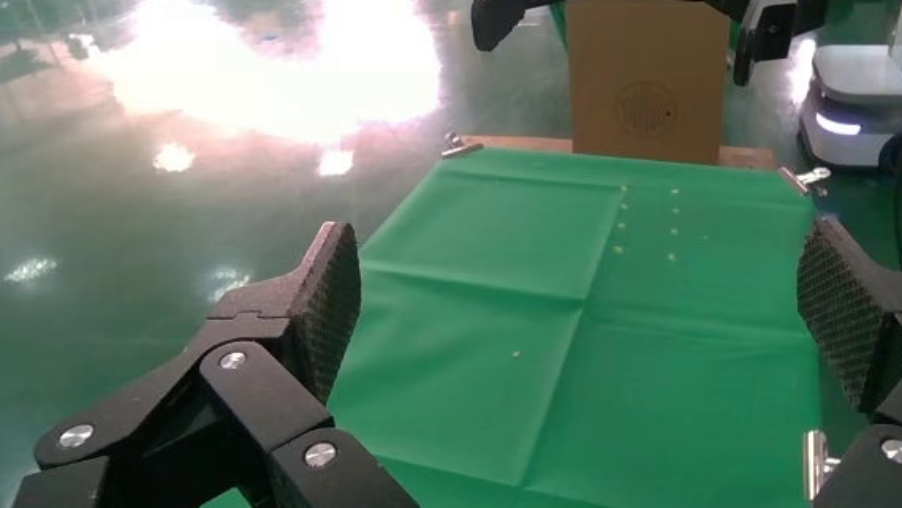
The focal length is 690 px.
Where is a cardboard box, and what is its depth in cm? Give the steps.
Pixel: (648, 79)
Edges: (570, 73), (723, 83)
Apparent span = sqrt((723 - 570)^2 + (83 - 73)^2) = 153 px
True span: about 35.3 cm
Depth = focal length * true span / apparent span = 690 * 35.3 / 153 = 159.2 cm
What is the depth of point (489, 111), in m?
2.846
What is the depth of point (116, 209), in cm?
226.1
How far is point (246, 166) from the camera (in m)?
2.480
